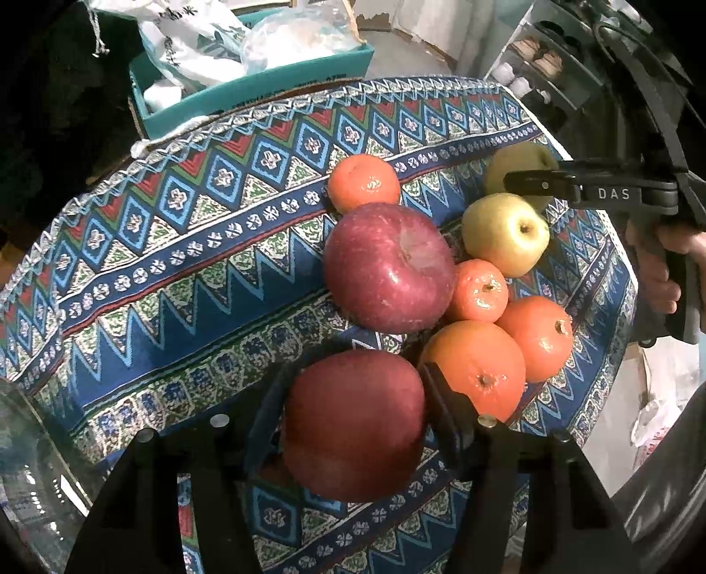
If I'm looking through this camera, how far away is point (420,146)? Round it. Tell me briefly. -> From the viewpoint of this photo, point (420,146) is 9 in away.
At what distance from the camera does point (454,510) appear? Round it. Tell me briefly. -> Point (454,510) has a depth from the camera of 5 in.
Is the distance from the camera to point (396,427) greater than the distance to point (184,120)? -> No.
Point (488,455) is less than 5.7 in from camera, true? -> Yes.
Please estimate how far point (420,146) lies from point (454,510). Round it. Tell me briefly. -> The actual distance between point (420,146) and point (454,510) is close to 12 in.
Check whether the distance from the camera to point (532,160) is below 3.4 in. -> No.
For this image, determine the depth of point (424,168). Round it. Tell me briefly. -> The distance from the camera to point (424,168) is 8 in.
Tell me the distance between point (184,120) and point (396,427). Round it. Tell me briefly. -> Straight-line distance, point (184,120) to point (396,427): 14 in.
